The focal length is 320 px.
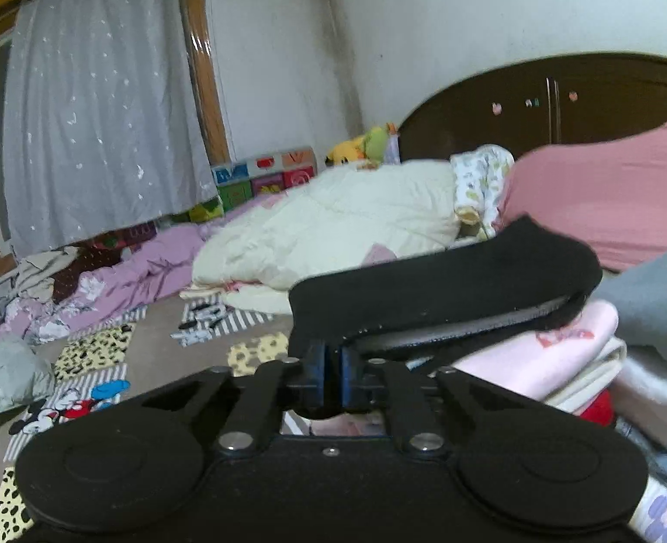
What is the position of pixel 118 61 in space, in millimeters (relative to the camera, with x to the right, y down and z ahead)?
(-1023, -1001, 1033)

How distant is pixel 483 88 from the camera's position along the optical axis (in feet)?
2.780

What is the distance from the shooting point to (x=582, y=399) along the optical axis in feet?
0.491

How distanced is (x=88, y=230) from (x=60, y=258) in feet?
0.642

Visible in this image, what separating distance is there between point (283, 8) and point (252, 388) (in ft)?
6.453

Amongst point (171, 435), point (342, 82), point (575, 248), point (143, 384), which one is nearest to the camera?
point (171, 435)

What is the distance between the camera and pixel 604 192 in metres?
0.485

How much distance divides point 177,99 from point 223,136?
1.009 feet

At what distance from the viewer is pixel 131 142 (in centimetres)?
118.6

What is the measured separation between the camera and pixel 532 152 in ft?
2.265

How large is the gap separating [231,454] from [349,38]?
187.6cm

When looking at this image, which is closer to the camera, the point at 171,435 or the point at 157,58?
the point at 171,435

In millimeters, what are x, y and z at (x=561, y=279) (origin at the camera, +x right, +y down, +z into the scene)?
(147, 5, 171)

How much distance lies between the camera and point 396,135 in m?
1.279

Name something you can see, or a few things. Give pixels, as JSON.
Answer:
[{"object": "black folded garment", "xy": [443, 278]}]

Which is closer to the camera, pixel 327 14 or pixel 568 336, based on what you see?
pixel 568 336

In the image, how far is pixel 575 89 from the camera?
1.858 ft

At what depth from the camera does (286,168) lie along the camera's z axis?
1.586m
